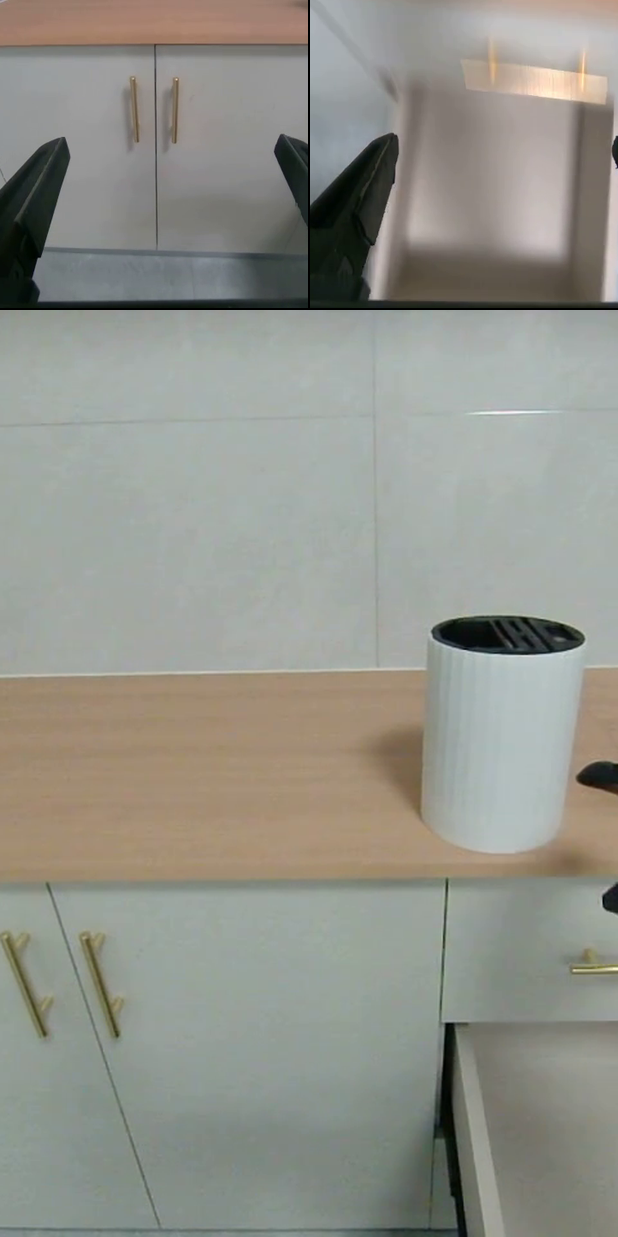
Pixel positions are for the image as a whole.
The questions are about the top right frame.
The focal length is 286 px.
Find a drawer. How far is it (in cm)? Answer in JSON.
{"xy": [497, 194], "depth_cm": 51.0}
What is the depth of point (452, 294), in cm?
50.3
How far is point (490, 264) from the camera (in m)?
0.513
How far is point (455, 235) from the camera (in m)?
0.507
